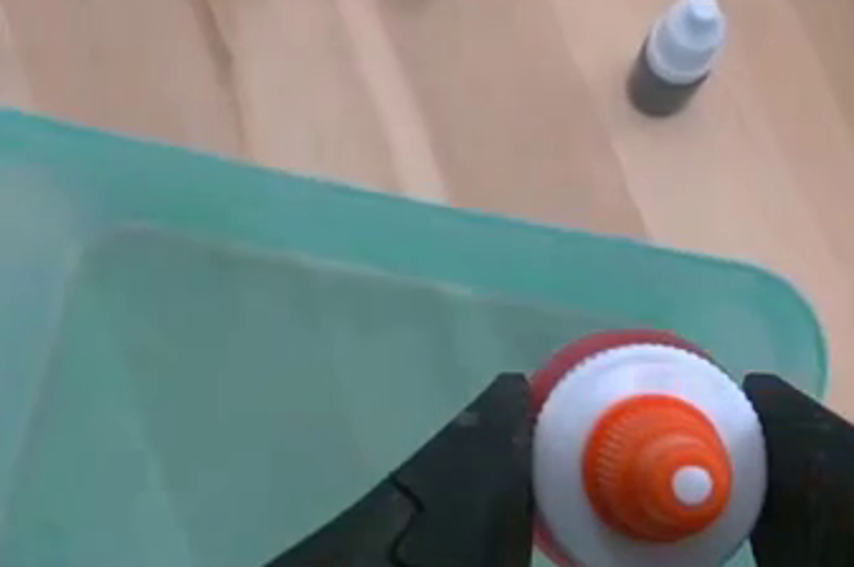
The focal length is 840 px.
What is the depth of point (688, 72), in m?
0.216
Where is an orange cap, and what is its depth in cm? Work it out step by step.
Pixel: (657, 467)
Opposite edges: (657, 396), (657, 540)
Size in pixels = 540 − 396 = 144 px
True size ≈ 1.7 cm
Distance from the camera = focal length × true size / size in pixels = 840 × 1.7 / 144 = 9.9 cm
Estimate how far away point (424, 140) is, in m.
0.237
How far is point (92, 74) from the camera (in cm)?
22.7
